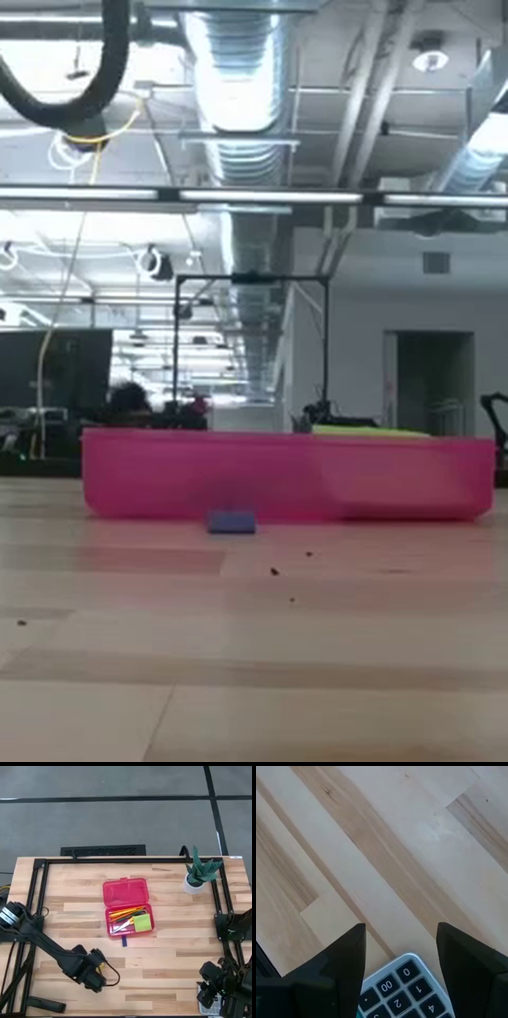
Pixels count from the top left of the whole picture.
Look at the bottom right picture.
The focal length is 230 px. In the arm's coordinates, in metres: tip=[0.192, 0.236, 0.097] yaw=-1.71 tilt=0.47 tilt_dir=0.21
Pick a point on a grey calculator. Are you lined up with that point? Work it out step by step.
Grey calculator: at (407, 987)
Going straight down, the gripper lands at: (408, 920)
Gap right in the image ≈ 0.000 m
Gap up in the image ≈ -0.056 m
Image right, in the arm's axes = (cos(yaw), sin(yaw)) = (cos(-1.71), sin(-1.71)) = (-0.139, -0.990)
Image up, in the arm's axes = (-sin(yaw), cos(yaw)) = (0.990, -0.139)
Move = gap right × image right + gap up × image up = 0.000 × (-0.139, -0.990) + (-0.056) × (0.990, -0.139) = (-0.055, 0.008) m
Goal = tip + move = (0.192, 0.236) + (-0.055, 0.008) = (0.137, 0.244) m
Distance to move = √((-0.055)² + 0.008²) = 0.056 m
Lined up (within 0.02 m)? 0.056 ≥ 0.02, so no
